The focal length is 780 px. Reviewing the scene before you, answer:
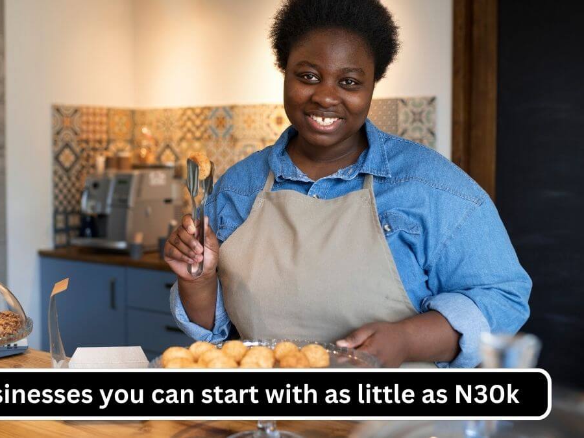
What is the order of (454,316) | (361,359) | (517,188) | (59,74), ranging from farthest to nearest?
(59,74), (517,188), (454,316), (361,359)

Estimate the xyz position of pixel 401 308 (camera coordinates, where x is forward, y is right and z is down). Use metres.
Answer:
(1.56, 0.22, 0.18)

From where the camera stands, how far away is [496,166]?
3357 mm

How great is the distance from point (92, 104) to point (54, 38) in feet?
1.35

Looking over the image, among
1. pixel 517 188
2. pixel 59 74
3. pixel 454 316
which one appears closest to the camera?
pixel 454 316

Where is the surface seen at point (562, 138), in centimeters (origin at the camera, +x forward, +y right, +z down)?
(319, 109, -32)

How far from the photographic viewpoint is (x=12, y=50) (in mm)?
3773

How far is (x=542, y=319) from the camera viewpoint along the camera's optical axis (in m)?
3.29

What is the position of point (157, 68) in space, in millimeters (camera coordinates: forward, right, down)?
(4378, -758, -848)

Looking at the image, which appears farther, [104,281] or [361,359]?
[104,281]

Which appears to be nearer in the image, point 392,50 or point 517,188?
point 392,50

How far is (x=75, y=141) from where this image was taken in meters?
4.13

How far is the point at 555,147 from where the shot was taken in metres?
3.21

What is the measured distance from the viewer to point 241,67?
406 centimetres

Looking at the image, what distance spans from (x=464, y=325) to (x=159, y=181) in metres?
2.74

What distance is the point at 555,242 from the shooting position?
127 inches

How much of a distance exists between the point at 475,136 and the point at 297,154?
180 centimetres

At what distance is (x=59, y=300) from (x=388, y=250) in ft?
9.34

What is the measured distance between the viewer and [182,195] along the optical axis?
4228 mm

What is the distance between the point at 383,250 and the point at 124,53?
3.20 m

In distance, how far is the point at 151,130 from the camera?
14.6 ft

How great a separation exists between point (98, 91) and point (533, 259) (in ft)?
7.99

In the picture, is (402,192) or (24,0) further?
(24,0)
